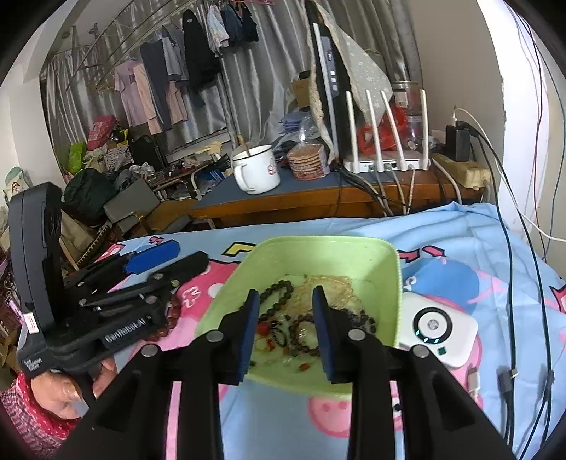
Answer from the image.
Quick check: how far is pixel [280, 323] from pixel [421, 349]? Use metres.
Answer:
About 0.17 metres.
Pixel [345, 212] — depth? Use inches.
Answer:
Roughly 16 inches.
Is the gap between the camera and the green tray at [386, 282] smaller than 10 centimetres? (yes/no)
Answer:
No
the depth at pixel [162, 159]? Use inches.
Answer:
The depth is 74 inches.
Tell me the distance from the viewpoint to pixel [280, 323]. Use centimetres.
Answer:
22 centimetres from the camera.
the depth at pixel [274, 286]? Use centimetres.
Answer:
Looks like 27 centimetres.
